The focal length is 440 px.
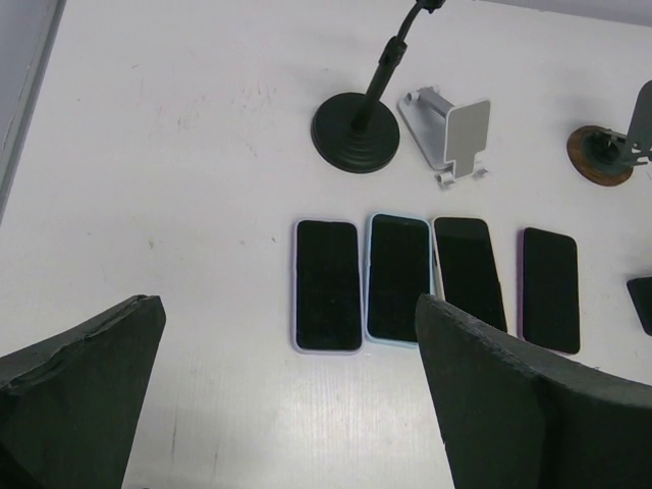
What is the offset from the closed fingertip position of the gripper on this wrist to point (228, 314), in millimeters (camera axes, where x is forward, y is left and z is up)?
(311, 90, -53)

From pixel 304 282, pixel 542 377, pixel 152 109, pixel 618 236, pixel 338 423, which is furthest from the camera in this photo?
pixel 618 236

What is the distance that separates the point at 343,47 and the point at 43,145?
413 mm

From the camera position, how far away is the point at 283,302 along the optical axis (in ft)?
1.559

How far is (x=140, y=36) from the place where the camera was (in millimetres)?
571

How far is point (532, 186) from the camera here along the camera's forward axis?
0.598 metres

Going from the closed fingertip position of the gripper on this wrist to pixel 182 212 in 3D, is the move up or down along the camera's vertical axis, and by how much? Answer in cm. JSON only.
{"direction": "up", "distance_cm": 5.6}

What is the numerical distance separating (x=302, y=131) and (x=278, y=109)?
0.044 meters

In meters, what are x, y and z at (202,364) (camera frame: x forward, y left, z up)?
(0.436, 0.125, -0.121)

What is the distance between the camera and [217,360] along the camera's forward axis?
0.441 meters

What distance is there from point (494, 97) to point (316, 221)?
338 mm

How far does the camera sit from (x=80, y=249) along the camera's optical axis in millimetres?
454

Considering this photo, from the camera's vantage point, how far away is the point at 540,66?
68.6 cm

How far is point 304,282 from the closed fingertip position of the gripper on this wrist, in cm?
33.0

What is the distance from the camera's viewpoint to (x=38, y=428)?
74mm

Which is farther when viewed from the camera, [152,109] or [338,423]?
[152,109]

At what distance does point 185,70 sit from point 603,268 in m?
0.585

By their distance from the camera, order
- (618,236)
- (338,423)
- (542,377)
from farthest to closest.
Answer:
(618,236), (338,423), (542,377)

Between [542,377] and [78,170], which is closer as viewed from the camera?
[542,377]

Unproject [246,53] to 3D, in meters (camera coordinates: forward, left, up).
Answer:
(0.593, 0.109, 0.258)

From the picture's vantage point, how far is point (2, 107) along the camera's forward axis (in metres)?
0.495

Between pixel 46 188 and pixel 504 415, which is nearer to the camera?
pixel 504 415

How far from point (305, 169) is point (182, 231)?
16.5 centimetres

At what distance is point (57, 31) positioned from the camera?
55.0 cm

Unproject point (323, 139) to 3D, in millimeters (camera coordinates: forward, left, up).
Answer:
(547, 4, 129)

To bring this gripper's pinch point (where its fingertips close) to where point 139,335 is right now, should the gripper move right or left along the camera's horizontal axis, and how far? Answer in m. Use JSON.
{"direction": "left", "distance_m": 0.041}

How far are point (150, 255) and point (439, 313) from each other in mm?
405
